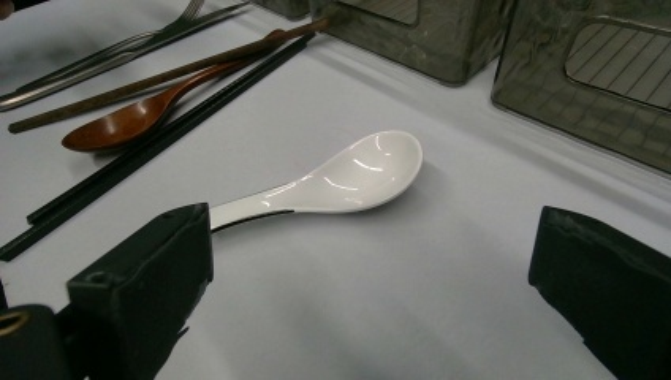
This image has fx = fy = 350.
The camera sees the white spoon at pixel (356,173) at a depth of 17.1cm.
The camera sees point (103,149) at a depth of 21.1cm.
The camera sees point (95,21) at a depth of 37.3cm.
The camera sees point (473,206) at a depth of 16.5cm.
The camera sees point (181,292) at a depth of 6.8cm.
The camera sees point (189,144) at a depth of 22.1cm.
